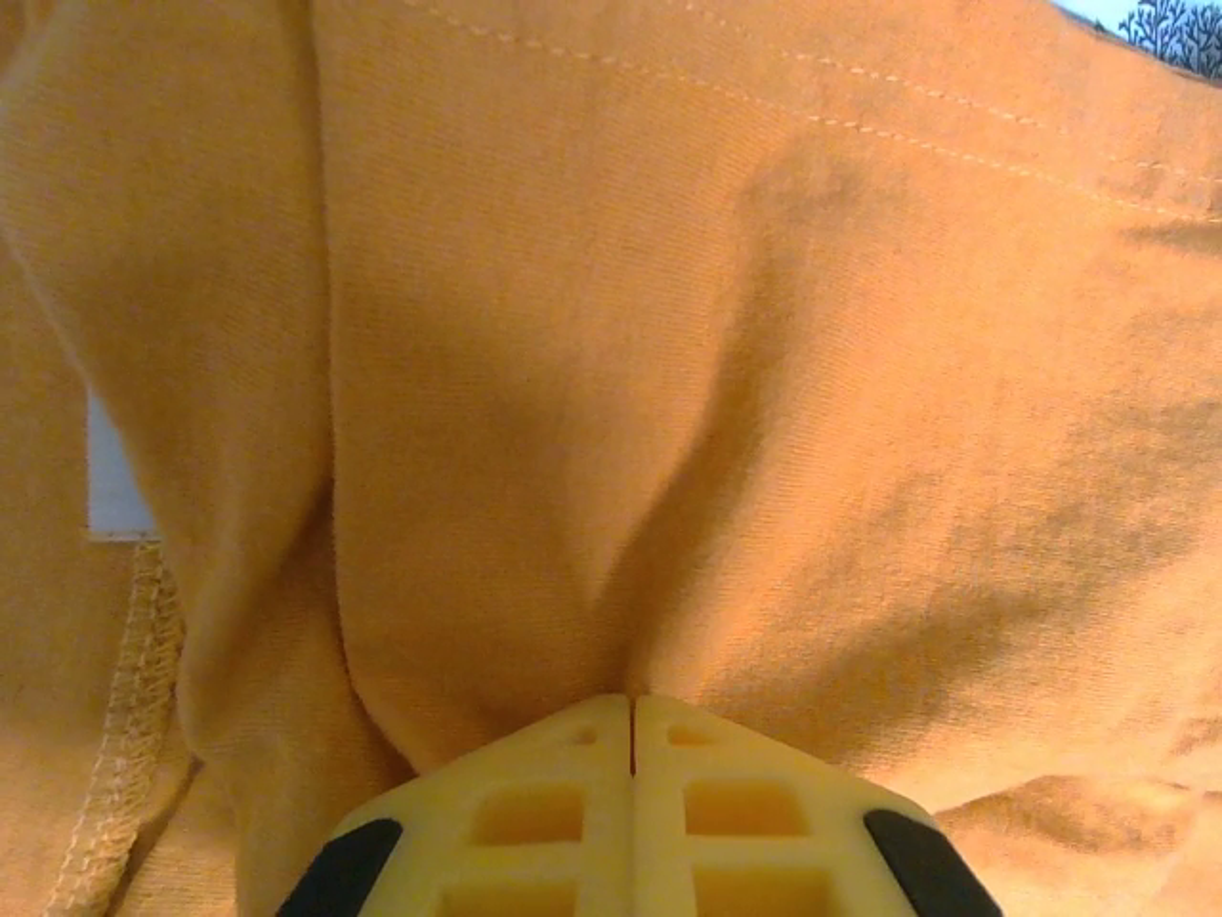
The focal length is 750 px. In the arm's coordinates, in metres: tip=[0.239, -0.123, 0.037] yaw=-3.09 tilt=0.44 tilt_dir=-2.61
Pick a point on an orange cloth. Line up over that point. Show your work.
Orange cloth: pixel (745, 362)
Where the gripper would land: (610, 701)
Gap right in the picture ≈ 0.022 m
Gap up in the picture ≈ 0.044 m
Picture right, in the arm's axes = (cos(yaw), sin(yaw)) = (cos(-3.09), sin(-3.09)) = (-0.999, -0.052)
Picture up, in the arm's axes = (-sin(yaw), cos(yaw)) = (0.052, -0.999)
Move = gap right · picture right + gap up · picture up = 0.022 · (-0.999, -0.052) + 0.044 · (0.052, -0.999) = (-0.020, -0.045) m
Goal = tip + move = (0.239, -0.123) + (-0.020, -0.045) = (0.219, -0.168) m
Distance to move = √((-0.020)² + (-0.045)²) = 0.049 m
Lined up already (within 0.02 m)? 0.049 ≥ 0.02, so no
